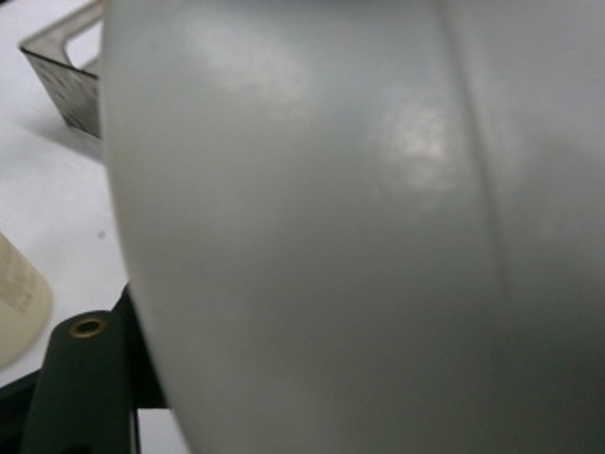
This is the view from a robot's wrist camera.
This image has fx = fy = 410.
<question>Which one is less deep in the scene, the surface at (x=12, y=34) or the surface at (x=50, y=112)?</question>
<answer>The surface at (x=50, y=112)</answer>
<question>What depth would a depth sensor at the camera report for the surface at (x=59, y=146)? No need to be exact.</question>
<answer>35 centimeters</answer>
<question>I'm checking: the surface at (x=23, y=311) further than 12 centimeters from the camera?</question>
<answer>Yes</answer>
<question>For this image, is the camera closer to the surface at (x=38, y=271) or not, when compared with the surface at (x=34, y=364)?</question>
<answer>No</answer>
<question>distance from camera to the surface at (x=70, y=203)? No need to be exact.</question>
<answer>31 centimeters</answer>
